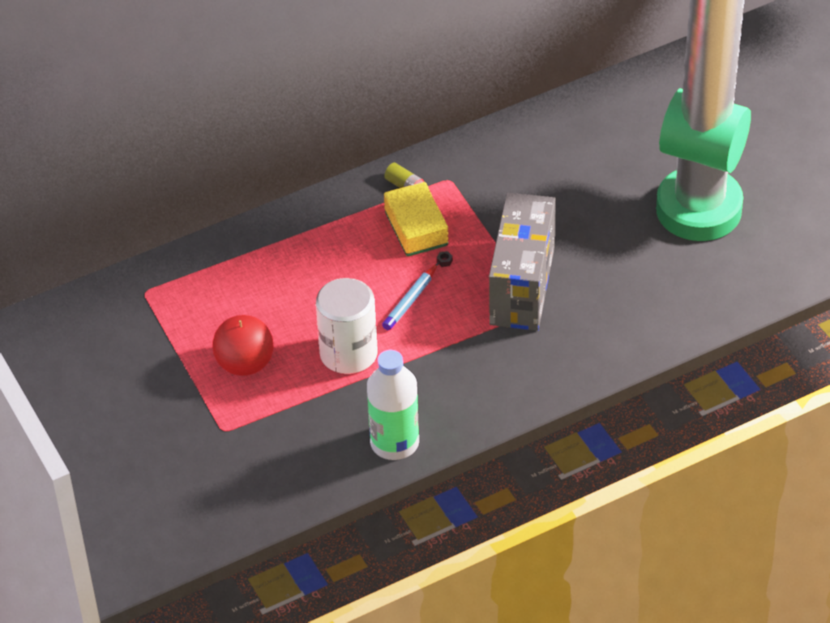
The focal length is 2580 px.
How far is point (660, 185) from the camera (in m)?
3.51
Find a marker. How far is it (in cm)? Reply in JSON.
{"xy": [408, 298], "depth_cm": 340.6}
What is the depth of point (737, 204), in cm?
347.7
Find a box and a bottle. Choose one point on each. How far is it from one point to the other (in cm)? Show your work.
Box: at (522, 261), depth ≈ 333.3 cm
Bottle: at (392, 408), depth ≈ 317.1 cm
Difference in the image plane ≈ 24.7 cm
Depth difference = 333.3 - 317.1 = 16.2 cm
Distance = sqrt(difference in the image plane^2 + depth difference^2) = sqrt(24.7^2 + 16.2^2) = 29.5 cm
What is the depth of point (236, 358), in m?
3.29
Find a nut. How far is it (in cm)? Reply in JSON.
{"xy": [444, 255], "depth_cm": 346.8}
